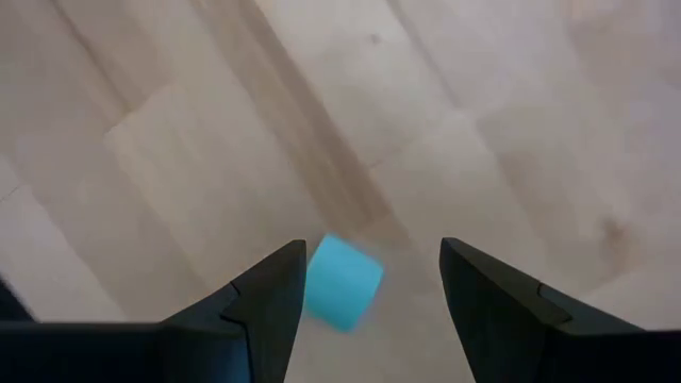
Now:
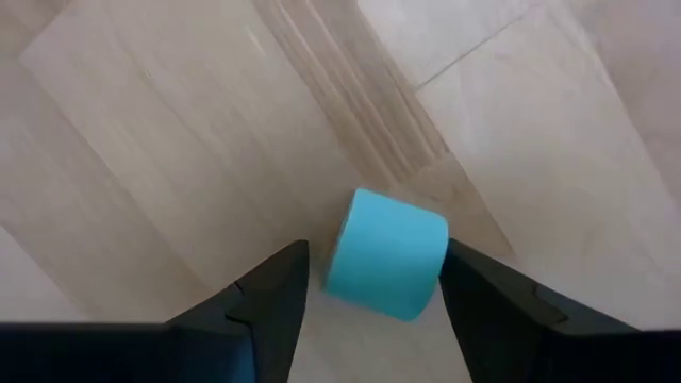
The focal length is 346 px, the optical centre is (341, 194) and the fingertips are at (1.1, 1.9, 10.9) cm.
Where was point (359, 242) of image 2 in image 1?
[321, 269]
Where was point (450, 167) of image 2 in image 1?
[392, 221]
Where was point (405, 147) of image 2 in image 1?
[360, 205]
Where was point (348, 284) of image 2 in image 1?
[314, 298]
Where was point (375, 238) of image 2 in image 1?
[332, 268]
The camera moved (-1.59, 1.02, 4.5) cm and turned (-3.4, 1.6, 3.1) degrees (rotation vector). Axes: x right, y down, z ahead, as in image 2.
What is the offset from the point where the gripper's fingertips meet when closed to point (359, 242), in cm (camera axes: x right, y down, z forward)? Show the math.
In image 1: (321, 269)
Lens distortion: small
With the camera's turn undone = (321, 269) rotated by (3.4, -1.6, -3.1) degrees = (315, 249)
Shift in x = 315 - 359 = -44 px
Pixels from centre = 315 - 341 = -26 px
Depth = (focal length * move right - pixels from centre * move ahead) / shift = (346 * (-1.59) - (-26) * 4.5) / (-44) = (-550.14 - (-117)) / (-44) = -433.14 / (-44) = 9.8 cm
Right of the camera = (x - centre x) * depth / focal length = (359 - 341) * 9.8 / 346 = 0.5 cm
Down from the camera = (y - centre y) * depth / focal length = (242 - 194) * 9.8 / 346 = 1.4 cm
From the fingertips = (right, down, depth) - fingertips = (0.5, 1.4, 9.8) - (1.1, 1.9, 10.9) = (-0.6, -0.5, -1.1) cm
Between the fingers? yes
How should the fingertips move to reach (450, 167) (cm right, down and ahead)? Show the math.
In image 1: (392, 221)
Lens distortion: small
With the camera's turn undone = (392, 221) rotated by (3.4, -1.6, -3.1) degrees = (383, 198)
Shift in x = 383 - 450 = -67 px
Pixels from centre = 383 - 341 = 42 px
Depth = (focal length * move right - pixels from centre * move ahead) / shift = (346 * (-1.59) - 42 * 4.5) / (-67) = (-550.14 - 189) / (-67) = -739.14 / (-67) = 11.0 cm
Right of the camera = (x - centre x) * depth / focal length = (450 - 341) * 11.0 / 346 = 3.5 cm
Down from the camera = (y - centre y) * depth / focal length = (167 - 194) * 11.0 / 346 = -0.9 cm
From the fingertips = (right, down, depth) - fingertips = (3.5, -0.9, 11.0) - (1.1, 1.9, 10.9) = (2.4, -2.8, 0.1) cm
Between the fingers? no
